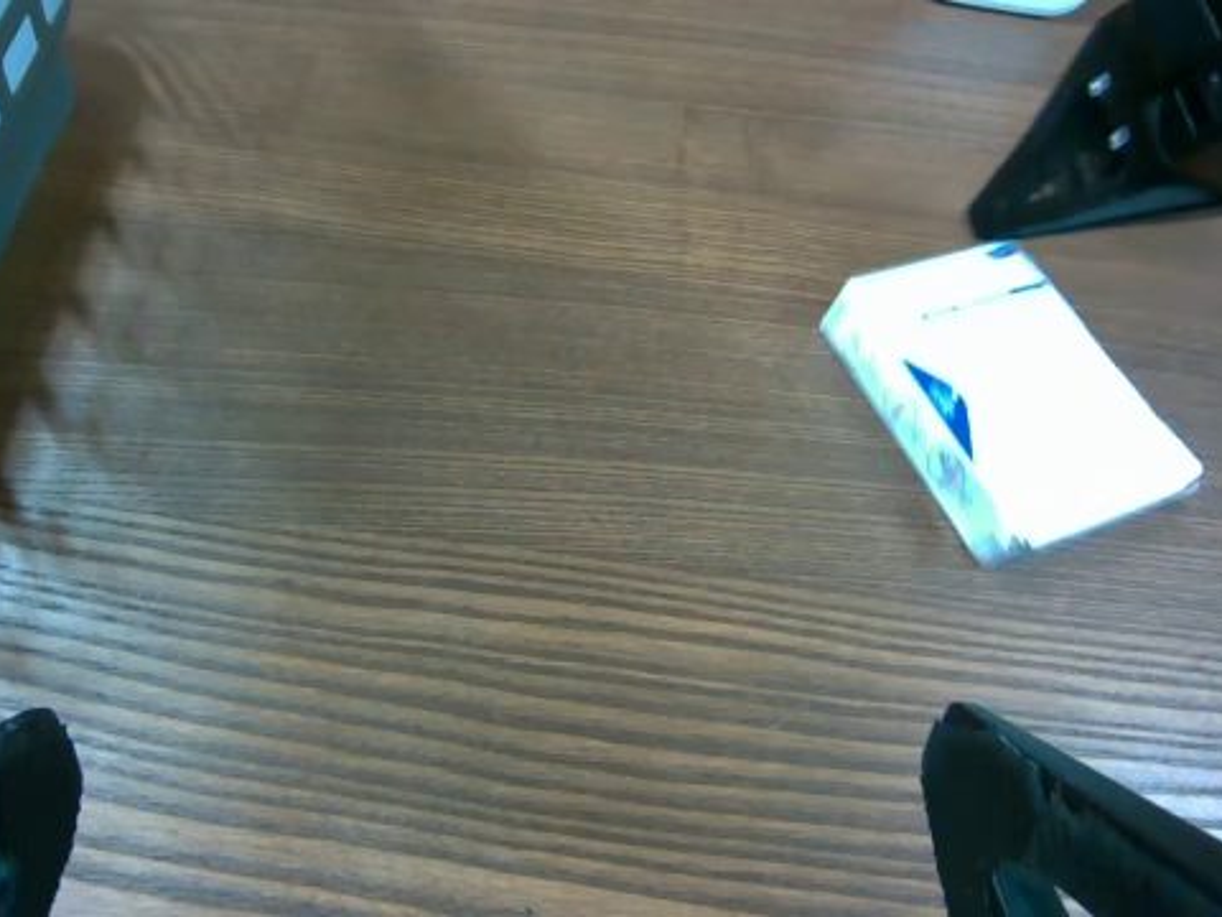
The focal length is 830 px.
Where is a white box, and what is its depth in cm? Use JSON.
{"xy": [1039, 444], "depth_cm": 26.9}
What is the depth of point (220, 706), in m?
0.229
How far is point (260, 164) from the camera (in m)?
0.324
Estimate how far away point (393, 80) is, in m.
0.356
